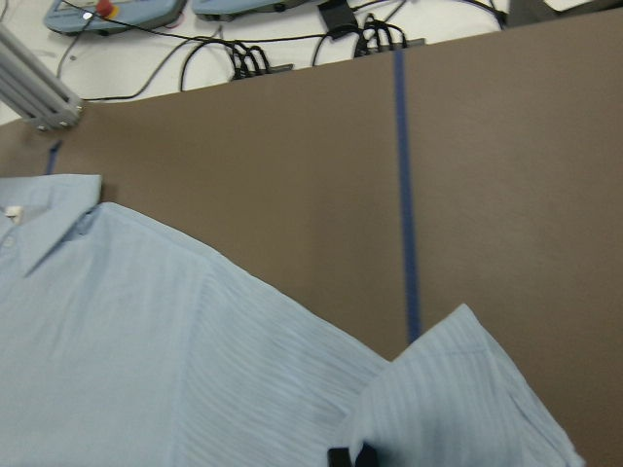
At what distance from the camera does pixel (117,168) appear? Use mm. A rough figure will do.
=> 486 millimetres
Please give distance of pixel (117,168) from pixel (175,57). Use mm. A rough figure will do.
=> 309 millimetres
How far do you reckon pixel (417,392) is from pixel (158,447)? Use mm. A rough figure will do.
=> 244 millimetres
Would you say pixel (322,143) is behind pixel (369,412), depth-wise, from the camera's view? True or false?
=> true
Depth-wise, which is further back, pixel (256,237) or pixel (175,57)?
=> pixel (175,57)
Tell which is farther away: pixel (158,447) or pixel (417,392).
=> pixel (158,447)
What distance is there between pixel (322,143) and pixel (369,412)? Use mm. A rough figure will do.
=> 293 millimetres
